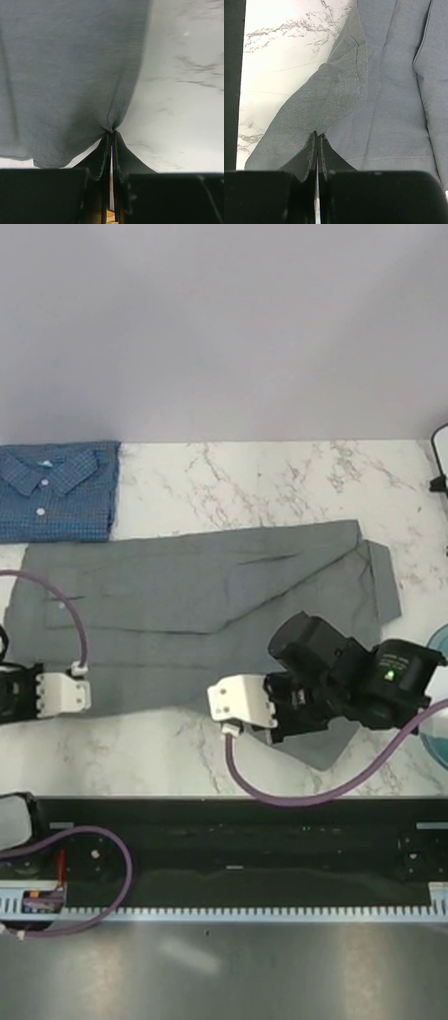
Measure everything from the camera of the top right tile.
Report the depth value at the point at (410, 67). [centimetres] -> 31.9 cm
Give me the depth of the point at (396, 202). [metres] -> 0.032 m
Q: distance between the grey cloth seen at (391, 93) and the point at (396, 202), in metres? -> 0.306 m
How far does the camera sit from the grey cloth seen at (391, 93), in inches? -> 12.7 in
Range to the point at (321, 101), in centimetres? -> 19.4 cm
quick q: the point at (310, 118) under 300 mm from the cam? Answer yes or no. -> yes
